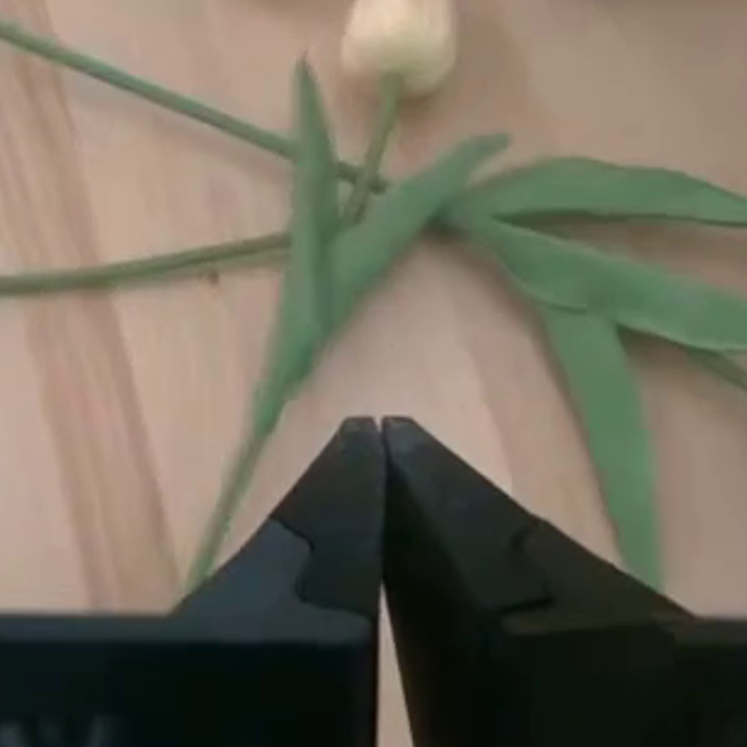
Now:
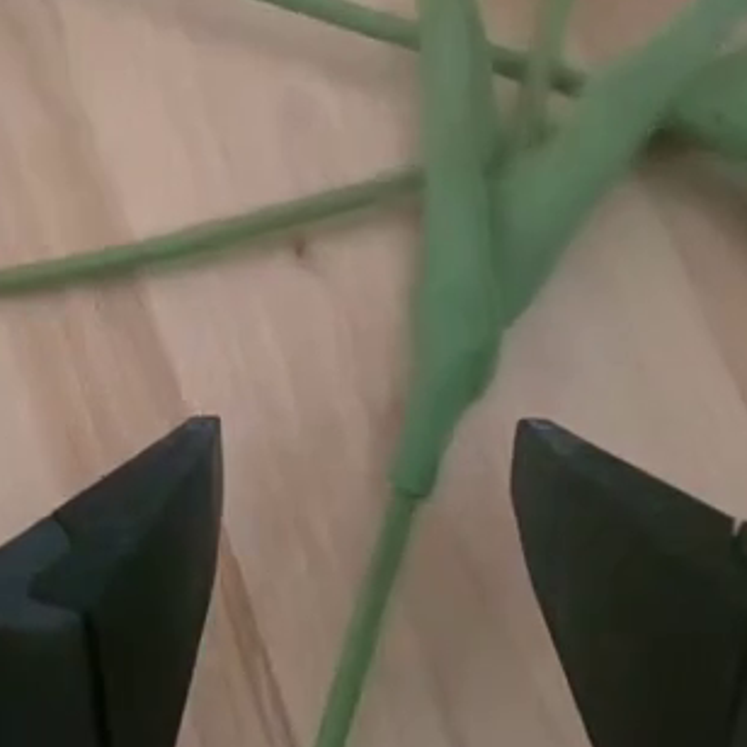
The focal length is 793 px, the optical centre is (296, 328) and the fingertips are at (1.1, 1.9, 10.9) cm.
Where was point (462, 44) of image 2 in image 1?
[315, 162]
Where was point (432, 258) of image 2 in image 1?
[290, 289]
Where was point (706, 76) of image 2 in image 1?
[464, 192]
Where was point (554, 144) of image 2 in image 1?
[362, 227]
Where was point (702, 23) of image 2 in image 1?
[456, 162]
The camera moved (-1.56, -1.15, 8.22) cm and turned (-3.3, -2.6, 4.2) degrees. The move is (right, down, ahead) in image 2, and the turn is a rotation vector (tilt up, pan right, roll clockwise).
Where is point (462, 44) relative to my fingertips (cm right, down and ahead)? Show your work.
In image 1: (315, 162)
Lens distortion: small
With the camera's turn undone = (315, 162) rotated by (3.3, 2.6, -4.2) degrees = (337, 111)
Shift in x = 337 - 462 = -125 px
Pixels from centre = 337 - 296 = 41 px
Depth = (focal length × move right - pixels from centre × move ahead) / shift = (793 × (-1.56) - 41 × 8.22) / (-125) = (-1237.08 - 337.02) / (-125) = -1574.1 / (-125) = 12.6 cm
Right of the camera = (x - centre x) × depth / focal length = (462 - 296) × 12.6 / 793 = 2.6 cm
Down from the camera = (y - centre y) × depth / focal length = (44 - 328) × 12.6 / 793 = -4.5 cm
From the fingertips = (right, down, depth) - fingertips = (2.6, -4.5, 12.6) - (1.1, 1.9, 10.9) = (1.5, -6.4, 1.7) cm
Between the fingers? no
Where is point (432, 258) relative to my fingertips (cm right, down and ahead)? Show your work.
In image 1: (290, 289)
Lens distortion: small
With the camera's turn undone = (290, 289) rotated by (3.3, 2.6, -4.2) degrees = (321, 242)
Shift in x = 321 - 432 = -111 px
Pixels from centre = 321 - 296 = 25 px
Depth = (focal length × move right - pixels from centre × move ahead) / shift = (793 × (-1.56) - 25 × 8.22) / (-111) = (-1237.08 - 205.5) / (-111) = -1442.58 / (-111) = 13.0 cm
Right of the camera = (x - centre x) × depth / focal length = (432 - 296) × 13.0 / 793 = 2.2 cm
Down from the camera = (y - centre y) × depth / focal length = (258 - 328) × 13.0 / 793 = -1.1 cm
From the fingertips = (right, down, depth) - fingertips = (2.2, -1.1, 13.0) - (1.1, 1.9, 10.9) = (1.1, -3.0, 2.1) cm
Between the fingers? no
